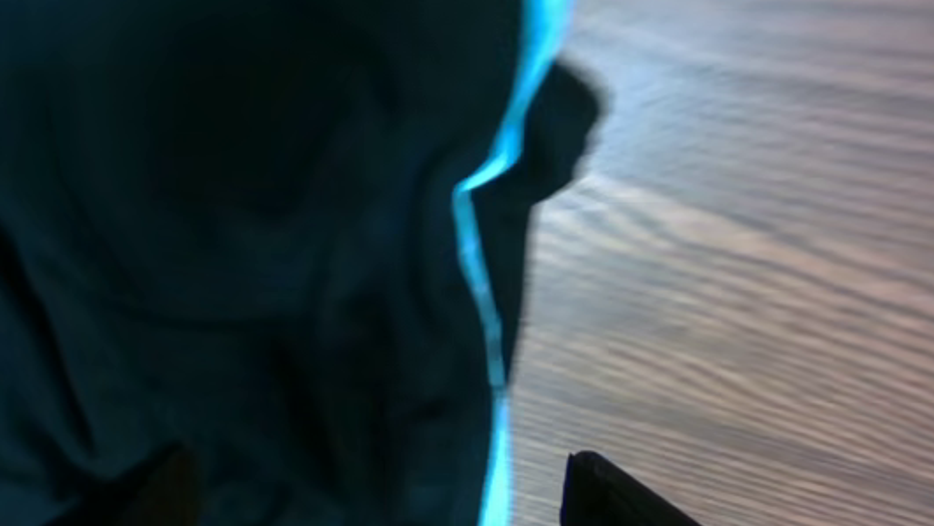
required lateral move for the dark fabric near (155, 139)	Left
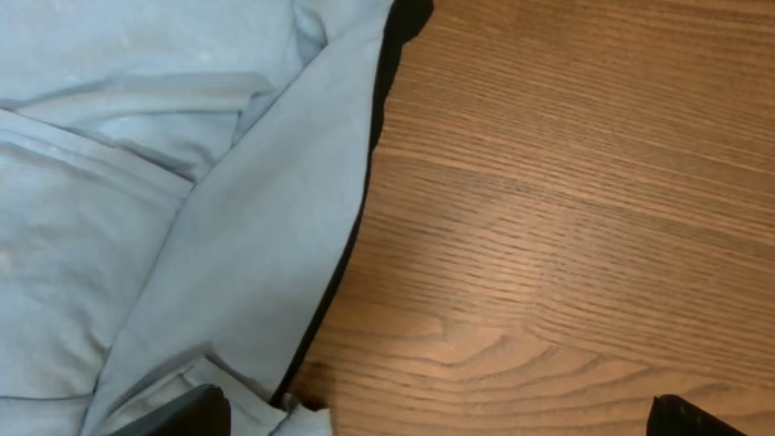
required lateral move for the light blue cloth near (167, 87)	Left
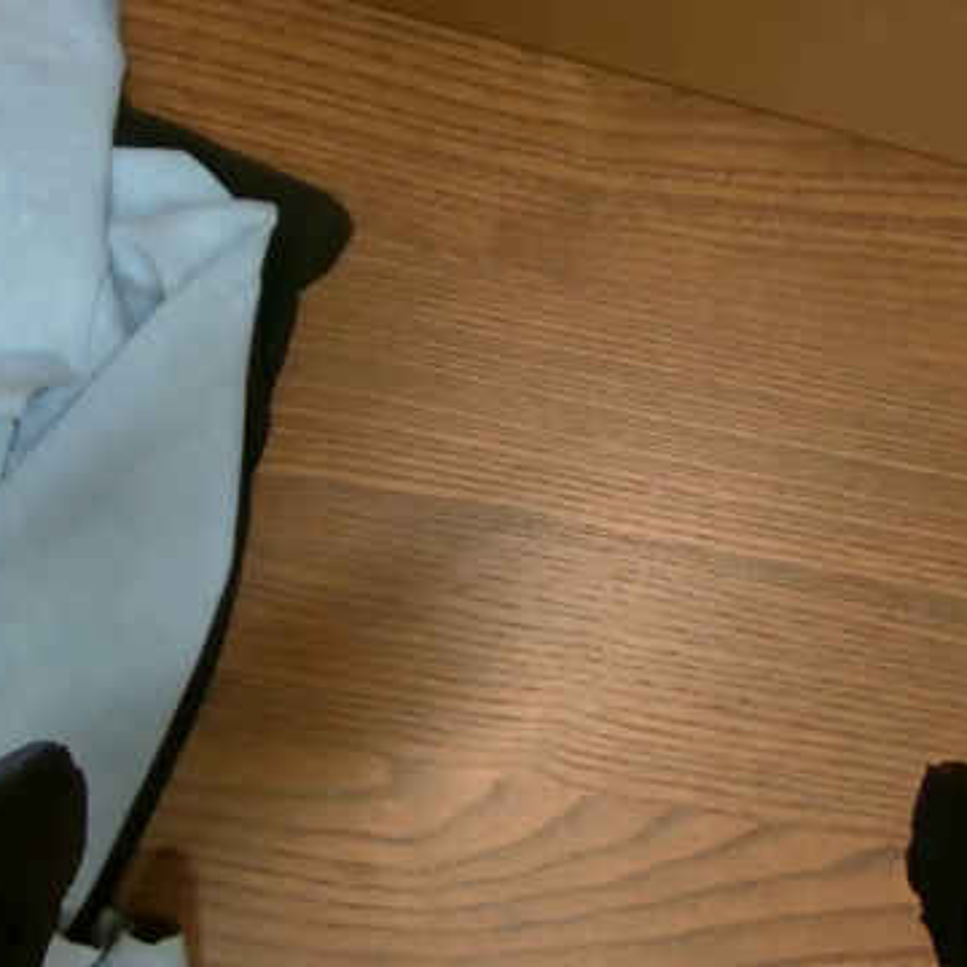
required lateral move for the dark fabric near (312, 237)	Left
